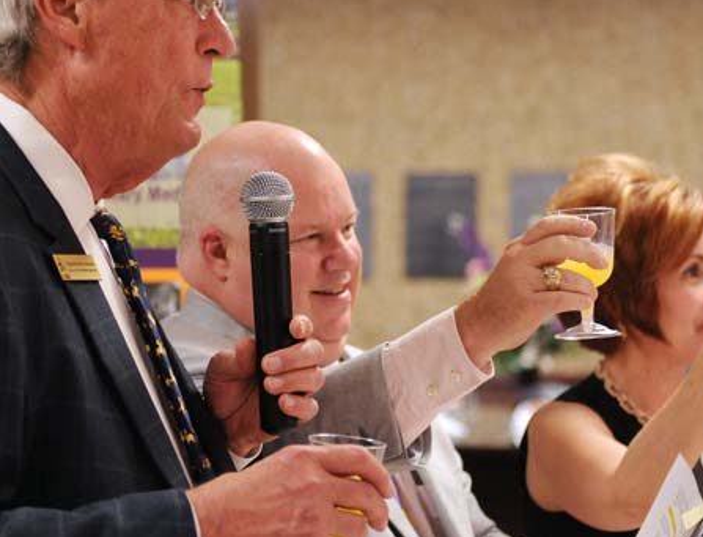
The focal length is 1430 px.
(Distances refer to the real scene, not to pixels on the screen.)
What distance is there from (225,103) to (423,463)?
2.86ft

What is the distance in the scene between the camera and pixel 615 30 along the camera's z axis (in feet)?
28.0

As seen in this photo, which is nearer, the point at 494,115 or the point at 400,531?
the point at 400,531

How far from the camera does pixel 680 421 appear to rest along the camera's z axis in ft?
7.27

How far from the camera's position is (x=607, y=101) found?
28.1ft

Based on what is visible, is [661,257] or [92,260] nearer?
[92,260]

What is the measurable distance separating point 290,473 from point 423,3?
763 centimetres

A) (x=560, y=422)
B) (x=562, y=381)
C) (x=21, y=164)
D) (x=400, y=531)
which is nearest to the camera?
(x=21, y=164)

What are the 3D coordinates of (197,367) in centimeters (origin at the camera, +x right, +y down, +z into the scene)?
(-21, 14, 197)

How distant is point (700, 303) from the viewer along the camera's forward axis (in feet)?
8.39

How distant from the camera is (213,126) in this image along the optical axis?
2574 mm

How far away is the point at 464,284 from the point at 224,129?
244 inches

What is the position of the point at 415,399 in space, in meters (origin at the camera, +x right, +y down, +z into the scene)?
(0.09, 0.18, 1.98)

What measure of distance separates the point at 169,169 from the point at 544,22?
20.9 ft

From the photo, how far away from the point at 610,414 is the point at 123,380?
4.24 feet

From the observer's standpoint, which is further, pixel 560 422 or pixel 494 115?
pixel 494 115

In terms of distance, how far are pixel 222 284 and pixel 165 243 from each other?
0.41 m

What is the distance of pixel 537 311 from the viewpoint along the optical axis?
1.84 metres

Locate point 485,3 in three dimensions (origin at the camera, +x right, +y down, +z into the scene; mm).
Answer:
(811, -1602, 8663)

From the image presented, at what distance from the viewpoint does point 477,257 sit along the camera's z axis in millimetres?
8414

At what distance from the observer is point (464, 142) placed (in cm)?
870

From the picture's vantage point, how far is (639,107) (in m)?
8.53

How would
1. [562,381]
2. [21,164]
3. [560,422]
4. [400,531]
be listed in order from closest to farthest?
1. [21,164]
2. [400,531]
3. [560,422]
4. [562,381]
